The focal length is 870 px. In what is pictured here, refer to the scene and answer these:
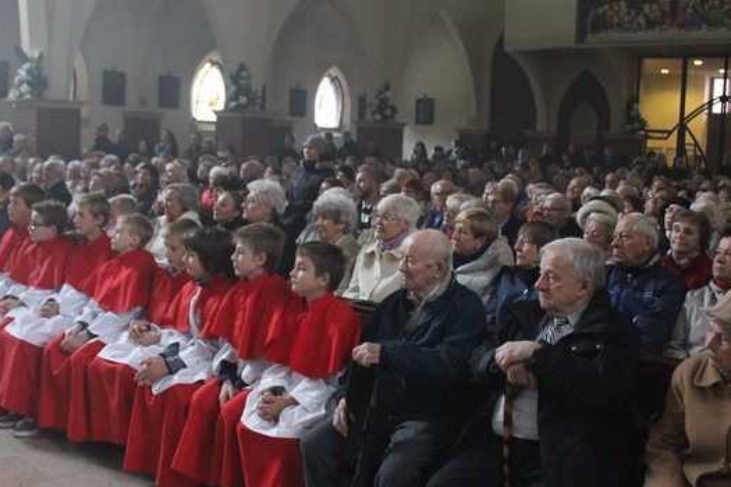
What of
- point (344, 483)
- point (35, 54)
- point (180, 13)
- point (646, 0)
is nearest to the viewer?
point (344, 483)

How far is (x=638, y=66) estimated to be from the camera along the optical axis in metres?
21.3

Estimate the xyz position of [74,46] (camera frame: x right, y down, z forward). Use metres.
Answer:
(-4.96, -3.36, 14.79)

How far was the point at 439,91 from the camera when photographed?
24.7 meters

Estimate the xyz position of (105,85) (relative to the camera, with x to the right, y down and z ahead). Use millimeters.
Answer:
(-6216, -3778, 20748)

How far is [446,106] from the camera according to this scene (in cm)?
2445

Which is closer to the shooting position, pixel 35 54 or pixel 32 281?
pixel 32 281

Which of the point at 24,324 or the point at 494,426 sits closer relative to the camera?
the point at 494,426

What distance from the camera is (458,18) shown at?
21.8 metres

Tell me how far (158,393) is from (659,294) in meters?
2.58

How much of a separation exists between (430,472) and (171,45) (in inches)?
782

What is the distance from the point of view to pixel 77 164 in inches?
407

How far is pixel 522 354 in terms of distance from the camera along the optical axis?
3188 mm

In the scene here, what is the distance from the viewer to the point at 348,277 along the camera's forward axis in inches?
231

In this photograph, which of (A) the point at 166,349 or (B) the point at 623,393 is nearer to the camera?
(B) the point at 623,393

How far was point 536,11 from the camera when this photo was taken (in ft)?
63.6

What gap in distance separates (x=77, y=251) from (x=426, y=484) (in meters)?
3.23

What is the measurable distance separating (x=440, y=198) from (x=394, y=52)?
12977 millimetres

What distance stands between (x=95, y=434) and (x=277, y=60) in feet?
63.4

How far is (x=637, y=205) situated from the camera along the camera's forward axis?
23.0 ft

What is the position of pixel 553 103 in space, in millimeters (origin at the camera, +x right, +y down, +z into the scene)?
(4940, -3677, 22606)

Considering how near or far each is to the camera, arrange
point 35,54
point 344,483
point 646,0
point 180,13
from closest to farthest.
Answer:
point 344,483 < point 35,54 < point 646,0 < point 180,13

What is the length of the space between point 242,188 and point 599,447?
5.38 meters
